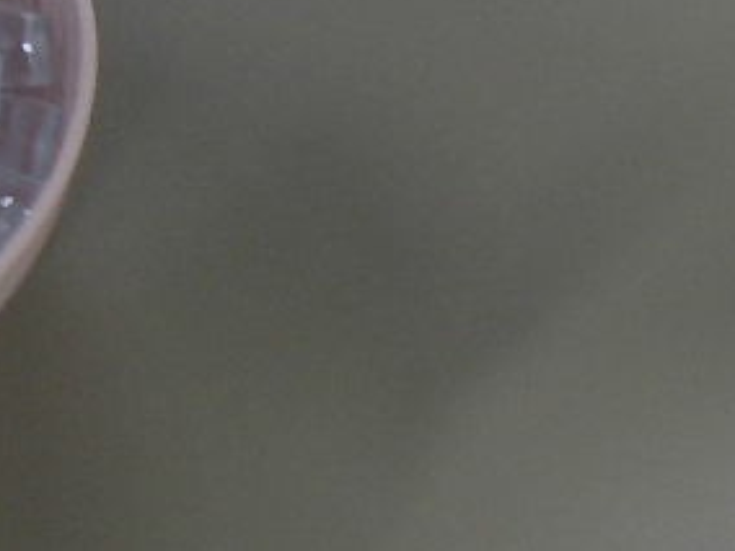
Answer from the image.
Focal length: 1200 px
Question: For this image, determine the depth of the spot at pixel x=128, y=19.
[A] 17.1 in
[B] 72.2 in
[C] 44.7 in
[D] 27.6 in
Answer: A

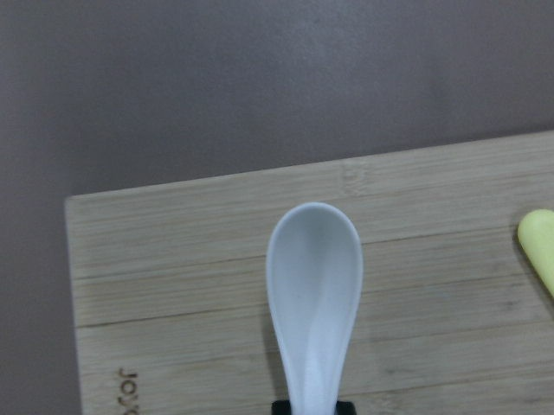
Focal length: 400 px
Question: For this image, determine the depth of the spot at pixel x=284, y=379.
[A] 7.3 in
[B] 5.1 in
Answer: A

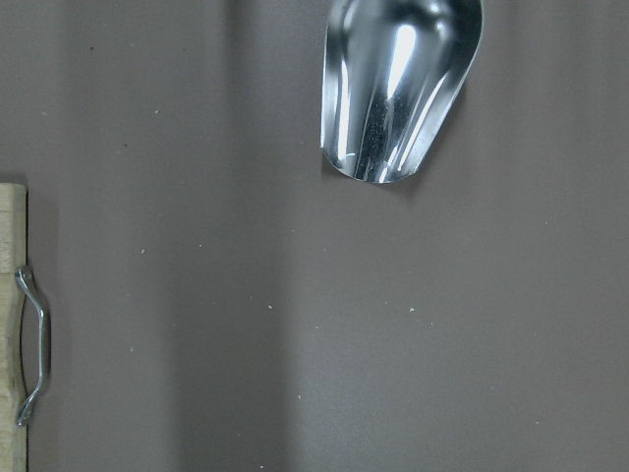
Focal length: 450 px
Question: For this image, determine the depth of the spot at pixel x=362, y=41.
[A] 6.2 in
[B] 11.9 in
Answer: B

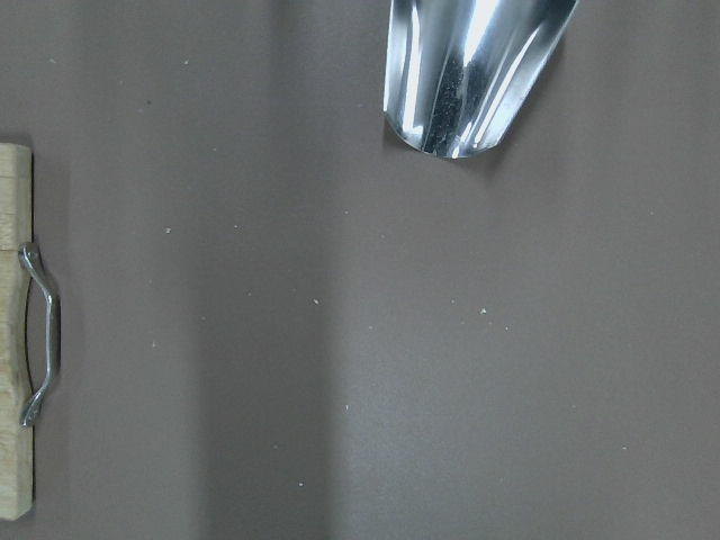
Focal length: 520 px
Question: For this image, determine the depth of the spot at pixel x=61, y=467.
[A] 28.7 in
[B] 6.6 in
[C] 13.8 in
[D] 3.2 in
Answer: C

